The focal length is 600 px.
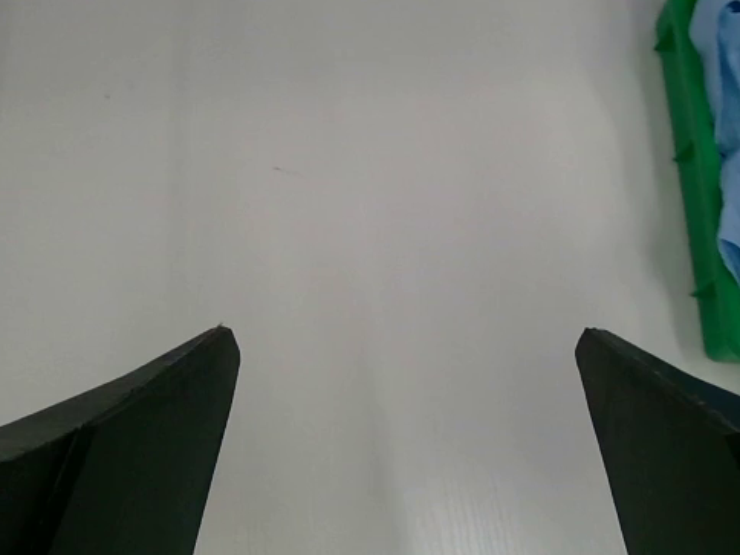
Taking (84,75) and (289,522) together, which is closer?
(289,522)

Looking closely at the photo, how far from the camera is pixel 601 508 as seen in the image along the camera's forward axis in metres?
0.382

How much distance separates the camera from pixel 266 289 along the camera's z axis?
0.445m

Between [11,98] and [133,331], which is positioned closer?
[133,331]

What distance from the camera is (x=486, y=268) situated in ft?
1.481

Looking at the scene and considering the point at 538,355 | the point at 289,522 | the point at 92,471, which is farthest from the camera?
the point at 538,355

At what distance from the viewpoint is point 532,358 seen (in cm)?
42.3

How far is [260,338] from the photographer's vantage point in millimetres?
430

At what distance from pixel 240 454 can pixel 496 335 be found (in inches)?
7.63

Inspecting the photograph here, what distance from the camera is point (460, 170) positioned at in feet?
1.597

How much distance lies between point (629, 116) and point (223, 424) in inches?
19.09

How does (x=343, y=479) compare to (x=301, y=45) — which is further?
(x=301, y=45)

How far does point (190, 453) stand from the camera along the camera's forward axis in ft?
0.403

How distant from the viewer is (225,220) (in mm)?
468

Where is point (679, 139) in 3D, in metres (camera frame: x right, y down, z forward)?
(0.263, -0.117, 0.484)

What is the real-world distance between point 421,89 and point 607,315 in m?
0.250

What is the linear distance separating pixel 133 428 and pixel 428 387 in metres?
0.330

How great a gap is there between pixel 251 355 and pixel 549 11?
16.77 inches

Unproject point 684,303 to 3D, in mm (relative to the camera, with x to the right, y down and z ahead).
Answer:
(242, 20, 439)

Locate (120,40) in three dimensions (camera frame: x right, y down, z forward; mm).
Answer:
(-221, -210, 542)

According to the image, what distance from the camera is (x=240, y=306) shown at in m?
0.440

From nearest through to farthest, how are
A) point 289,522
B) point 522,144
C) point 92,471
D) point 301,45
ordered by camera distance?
point 92,471 → point 289,522 → point 522,144 → point 301,45

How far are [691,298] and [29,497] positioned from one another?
0.467 metres
